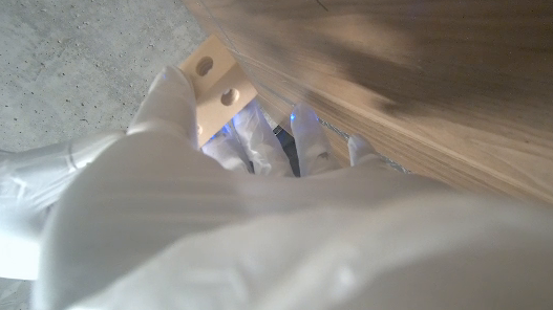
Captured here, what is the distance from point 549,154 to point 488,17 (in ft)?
0.244

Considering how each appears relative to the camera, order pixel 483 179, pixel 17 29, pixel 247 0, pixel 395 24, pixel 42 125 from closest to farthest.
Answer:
pixel 395 24
pixel 483 179
pixel 247 0
pixel 17 29
pixel 42 125

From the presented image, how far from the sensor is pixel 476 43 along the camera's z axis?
10.7cm

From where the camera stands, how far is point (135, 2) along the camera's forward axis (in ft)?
1.958

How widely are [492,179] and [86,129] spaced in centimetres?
85.5

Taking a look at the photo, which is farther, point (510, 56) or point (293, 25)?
point (293, 25)

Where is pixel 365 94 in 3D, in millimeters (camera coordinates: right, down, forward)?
(83, -51, 218)

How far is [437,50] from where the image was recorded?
12.6 centimetres

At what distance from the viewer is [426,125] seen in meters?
0.178

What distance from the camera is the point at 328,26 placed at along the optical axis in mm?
188

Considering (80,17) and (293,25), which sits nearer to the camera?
(293,25)

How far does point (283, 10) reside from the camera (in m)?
0.230

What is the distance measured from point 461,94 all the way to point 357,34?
0.076m

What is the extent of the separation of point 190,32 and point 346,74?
0.621m

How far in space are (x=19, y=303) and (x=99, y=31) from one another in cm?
89.2

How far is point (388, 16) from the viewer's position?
0.444 feet

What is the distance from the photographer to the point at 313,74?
0.924ft

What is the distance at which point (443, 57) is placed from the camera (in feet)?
0.413

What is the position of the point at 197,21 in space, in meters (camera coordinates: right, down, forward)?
(-0.222, -0.346, 0.663)

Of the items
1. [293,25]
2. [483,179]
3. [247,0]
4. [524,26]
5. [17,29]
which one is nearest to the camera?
[524,26]

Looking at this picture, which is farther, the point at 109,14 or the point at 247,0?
the point at 109,14

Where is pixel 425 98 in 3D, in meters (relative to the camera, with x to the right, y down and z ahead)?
(0.101, -0.035, 0.159)

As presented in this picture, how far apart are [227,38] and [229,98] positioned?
43.6 centimetres
